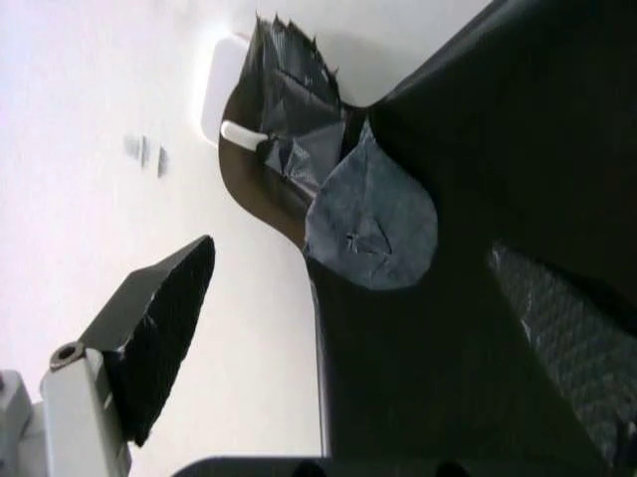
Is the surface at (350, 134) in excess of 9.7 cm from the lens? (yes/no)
yes

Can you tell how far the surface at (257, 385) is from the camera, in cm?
31.0

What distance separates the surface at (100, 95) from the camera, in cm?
22.6

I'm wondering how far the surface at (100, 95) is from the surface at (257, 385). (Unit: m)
0.222

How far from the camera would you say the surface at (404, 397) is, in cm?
21.0

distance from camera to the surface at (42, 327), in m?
0.332

